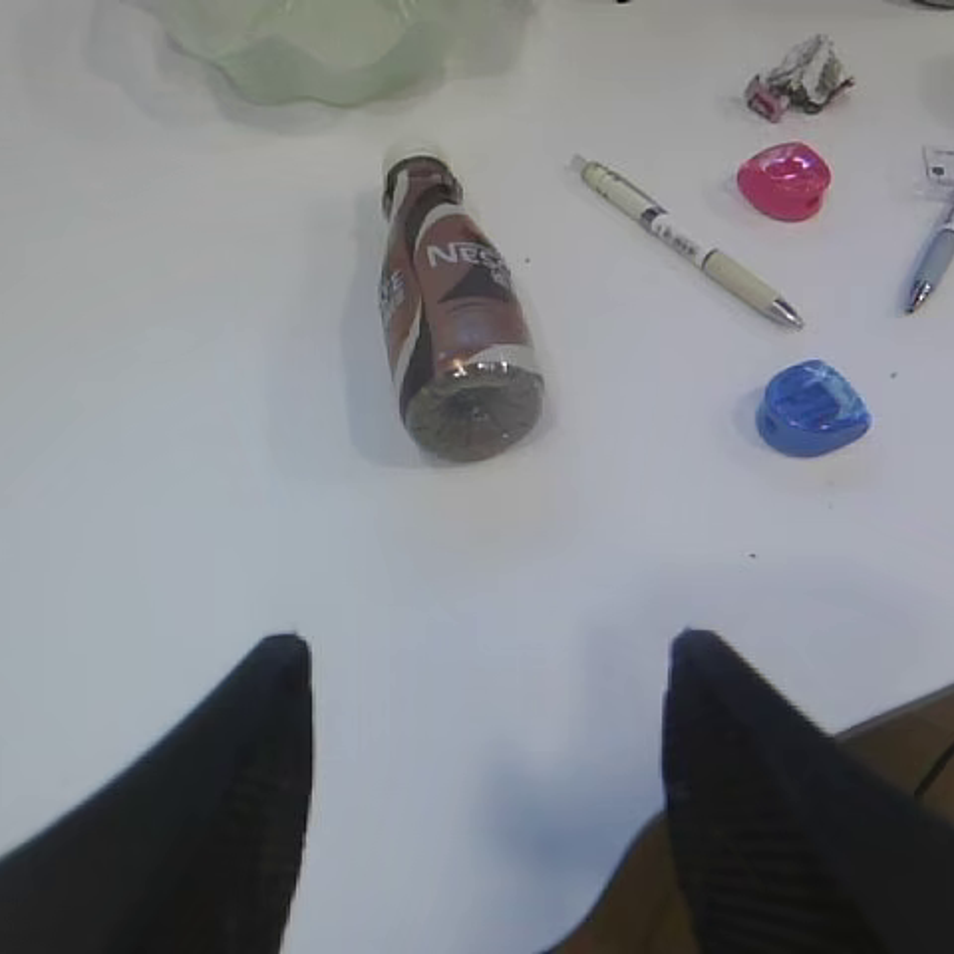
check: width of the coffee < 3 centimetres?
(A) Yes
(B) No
B
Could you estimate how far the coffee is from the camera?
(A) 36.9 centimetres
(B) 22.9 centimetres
A
